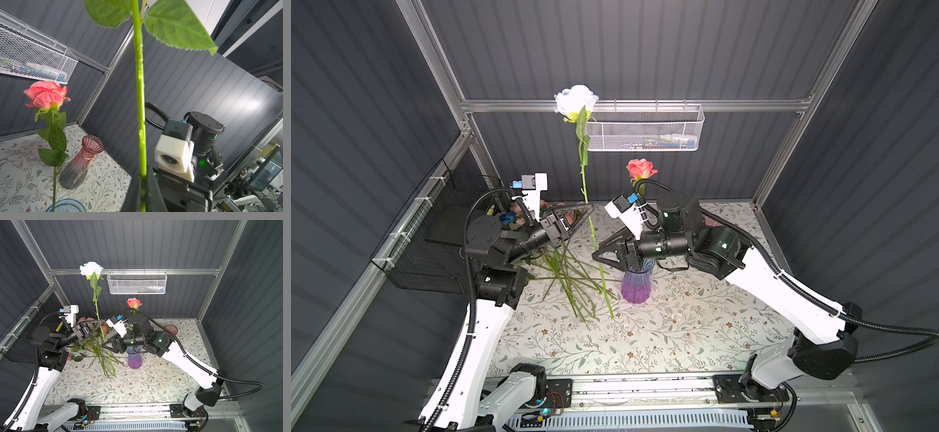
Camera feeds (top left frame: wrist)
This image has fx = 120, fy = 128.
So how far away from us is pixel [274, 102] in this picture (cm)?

64.9 cm

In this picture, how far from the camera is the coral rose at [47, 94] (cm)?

24.4 cm

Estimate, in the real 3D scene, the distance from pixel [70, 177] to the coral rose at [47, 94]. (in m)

0.410 m

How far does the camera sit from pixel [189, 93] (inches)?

29.9 in

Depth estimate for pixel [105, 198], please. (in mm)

585 mm

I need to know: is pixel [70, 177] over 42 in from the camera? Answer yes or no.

no

